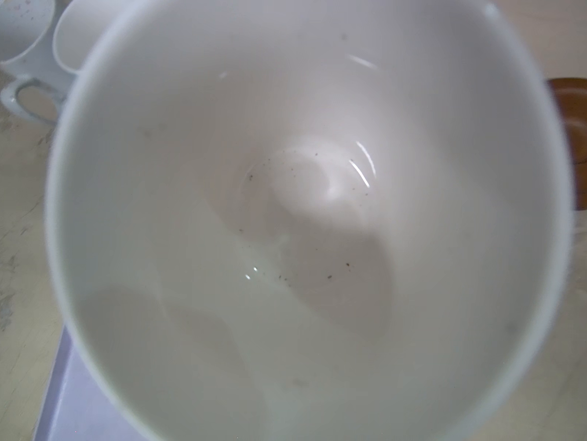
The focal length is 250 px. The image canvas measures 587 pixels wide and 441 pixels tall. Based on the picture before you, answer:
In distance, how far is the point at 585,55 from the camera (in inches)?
9.07

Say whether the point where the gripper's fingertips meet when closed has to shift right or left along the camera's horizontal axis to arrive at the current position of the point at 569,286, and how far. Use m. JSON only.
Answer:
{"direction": "right", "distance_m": 0.222}

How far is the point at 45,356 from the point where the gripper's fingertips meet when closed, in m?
0.340

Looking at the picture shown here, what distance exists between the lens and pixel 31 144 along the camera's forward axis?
1.132 feet

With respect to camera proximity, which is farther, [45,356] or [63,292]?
[45,356]

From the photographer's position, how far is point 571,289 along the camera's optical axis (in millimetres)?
198

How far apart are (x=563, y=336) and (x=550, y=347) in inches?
0.50

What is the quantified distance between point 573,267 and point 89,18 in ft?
1.477

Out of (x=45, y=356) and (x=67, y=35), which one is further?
(x=45, y=356)

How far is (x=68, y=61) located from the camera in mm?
198

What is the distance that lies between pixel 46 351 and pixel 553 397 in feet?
1.566

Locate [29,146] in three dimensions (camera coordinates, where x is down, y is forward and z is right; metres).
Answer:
(-0.098, 0.346, -0.370)

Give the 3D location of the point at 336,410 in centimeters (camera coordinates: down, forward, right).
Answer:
(4.5, 6.4, 1.1)

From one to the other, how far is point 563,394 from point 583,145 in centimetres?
18.6

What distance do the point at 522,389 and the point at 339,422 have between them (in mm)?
223

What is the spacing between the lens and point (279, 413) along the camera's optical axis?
6.3 centimetres

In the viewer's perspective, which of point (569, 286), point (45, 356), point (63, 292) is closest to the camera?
point (63, 292)

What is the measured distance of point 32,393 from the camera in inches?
10.61

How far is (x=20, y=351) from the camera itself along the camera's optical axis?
0.283 metres

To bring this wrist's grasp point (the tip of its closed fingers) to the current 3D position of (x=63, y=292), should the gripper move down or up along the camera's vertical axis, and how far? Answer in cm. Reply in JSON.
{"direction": "up", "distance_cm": 3.4}

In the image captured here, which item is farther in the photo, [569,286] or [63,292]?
[569,286]

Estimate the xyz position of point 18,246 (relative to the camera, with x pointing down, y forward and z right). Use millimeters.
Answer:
(31, 313, -347)

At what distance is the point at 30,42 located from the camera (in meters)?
0.274

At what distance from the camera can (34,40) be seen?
0.905 ft

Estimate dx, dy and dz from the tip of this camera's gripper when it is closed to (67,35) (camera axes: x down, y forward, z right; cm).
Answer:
(-19.4, 11.0, -18.8)

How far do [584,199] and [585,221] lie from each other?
0.061ft

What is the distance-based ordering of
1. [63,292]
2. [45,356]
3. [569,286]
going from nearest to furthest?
[63,292]
[569,286]
[45,356]
